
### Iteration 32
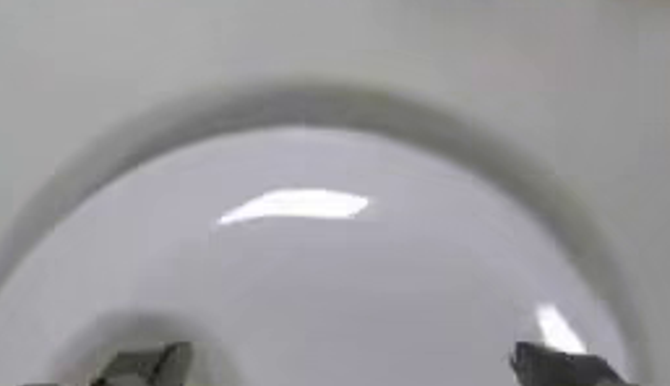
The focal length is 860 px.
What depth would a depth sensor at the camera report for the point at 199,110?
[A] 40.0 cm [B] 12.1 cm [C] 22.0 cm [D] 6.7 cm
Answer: A
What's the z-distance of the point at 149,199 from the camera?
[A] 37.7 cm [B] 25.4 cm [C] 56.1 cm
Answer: A
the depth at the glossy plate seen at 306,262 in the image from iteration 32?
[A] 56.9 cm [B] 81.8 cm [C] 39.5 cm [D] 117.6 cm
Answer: C

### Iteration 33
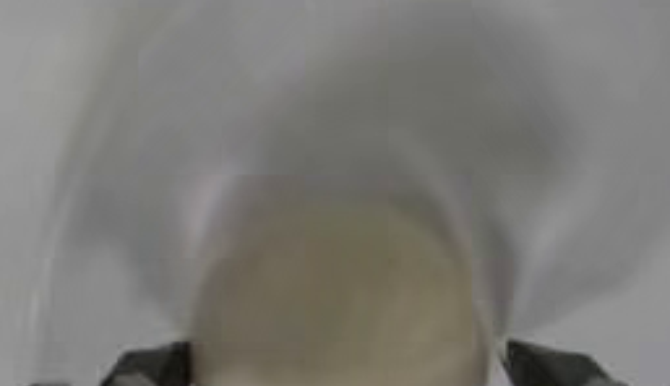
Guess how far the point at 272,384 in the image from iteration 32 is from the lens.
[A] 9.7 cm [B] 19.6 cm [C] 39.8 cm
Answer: C
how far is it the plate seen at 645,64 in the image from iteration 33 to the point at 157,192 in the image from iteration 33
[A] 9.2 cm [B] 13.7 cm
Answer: B
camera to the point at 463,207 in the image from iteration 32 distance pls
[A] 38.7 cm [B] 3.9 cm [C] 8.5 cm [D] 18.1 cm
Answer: A
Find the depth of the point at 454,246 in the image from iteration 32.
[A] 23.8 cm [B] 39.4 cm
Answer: B
